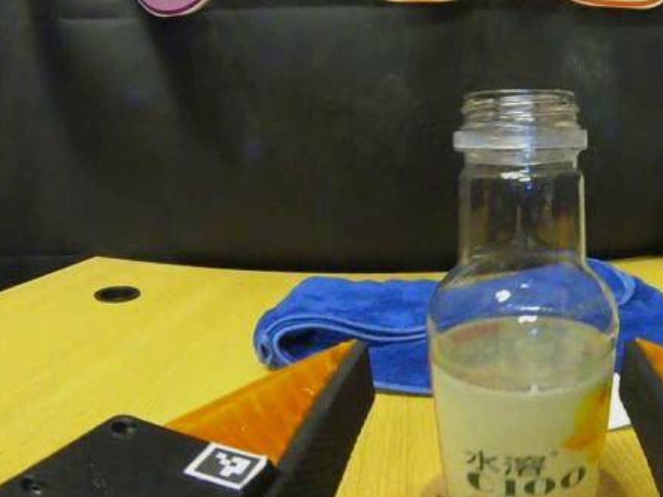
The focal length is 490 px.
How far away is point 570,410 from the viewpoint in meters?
0.12

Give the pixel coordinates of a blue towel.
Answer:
[381,311]

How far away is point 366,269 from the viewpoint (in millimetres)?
571

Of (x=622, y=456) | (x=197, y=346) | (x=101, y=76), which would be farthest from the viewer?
(x=101, y=76)

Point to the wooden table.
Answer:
(33,346)

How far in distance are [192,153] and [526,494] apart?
509mm

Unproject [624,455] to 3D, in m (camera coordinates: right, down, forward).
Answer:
(0.133, 0.133, 0.198)

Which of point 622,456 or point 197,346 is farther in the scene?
point 197,346

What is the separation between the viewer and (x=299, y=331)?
1.146 ft

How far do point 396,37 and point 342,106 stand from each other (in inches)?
3.92

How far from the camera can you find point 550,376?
0.12 meters

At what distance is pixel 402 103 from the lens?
0.47 m

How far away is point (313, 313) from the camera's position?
14.21 inches

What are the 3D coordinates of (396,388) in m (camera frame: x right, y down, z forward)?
(0.036, 0.106, 0.307)

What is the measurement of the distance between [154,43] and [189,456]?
53.6 cm

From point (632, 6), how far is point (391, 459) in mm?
528

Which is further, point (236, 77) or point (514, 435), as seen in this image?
point (236, 77)

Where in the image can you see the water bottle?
(523, 346)

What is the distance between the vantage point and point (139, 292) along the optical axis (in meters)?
0.52

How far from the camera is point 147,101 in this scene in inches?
20.71
